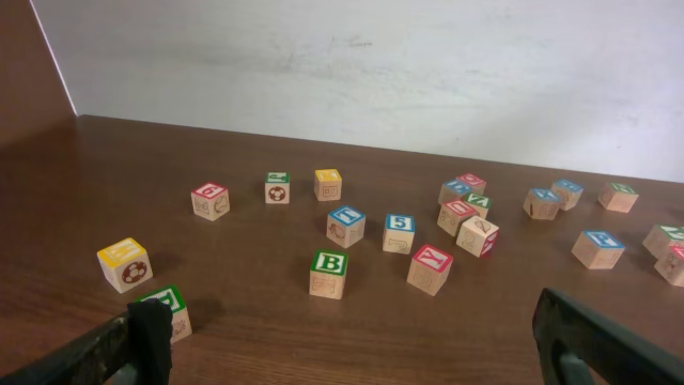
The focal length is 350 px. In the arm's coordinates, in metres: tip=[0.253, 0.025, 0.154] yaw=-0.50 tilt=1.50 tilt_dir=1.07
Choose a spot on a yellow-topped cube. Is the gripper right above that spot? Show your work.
Yellow-topped cube: at (328, 178)
Going straight down, the gripper lands: below the image
Offset right in the image ≈ -0.008 m
Offset up in the image ≈ 0.334 m
Image right, in the arm's axes = (cos(yaw), sin(yaw)) = (cos(-0.50), sin(-0.50)) = (0.878, -0.479)
Image up, in the arm's axes = (-sin(yaw), cos(yaw)) = (0.479, 0.878)
Move = offset right × image right + offset up × image up = -0.008 × (0.878, -0.479) + 0.334 × (0.479, 0.878) = (0.153, 0.297) m
New position = tip + move = (0.253, 0.025) + (0.153, 0.297) = (0.406, 0.322) m
Distance to move = √(0.153² + 0.297²) = 0.334 m
Lined up (within 0.02 m)? 0.334 ≥ 0.02, so no
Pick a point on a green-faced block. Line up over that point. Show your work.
Green-faced block: at (331, 260)
Going straight down, the gripper lands: below the image
Offset right in the image ≈ 0.002 m
Offset up in the image ≈ 0.179 m
Image right, in the arm's axes = (cos(yaw), sin(yaw)) = (cos(-0.50), sin(-0.50)) = (0.878, -0.479)
Image up, in the arm's axes = (-sin(yaw), cos(yaw)) = (0.479, 0.878)
Move = offset right × image right + offset up × image up = 0.002 × (0.878, -0.479) + 0.179 × (0.479, 0.878) = (0.087, 0.156) m
New position = tip + move = (0.253, 0.025) + (0.087, 0.156) = (0.340, 0.181) m
Distance to move = √(0.087² + 0.156²) = 0.179 m
Already lined up (within 0.02 m)? 0.179 ≥ 0.02, so no
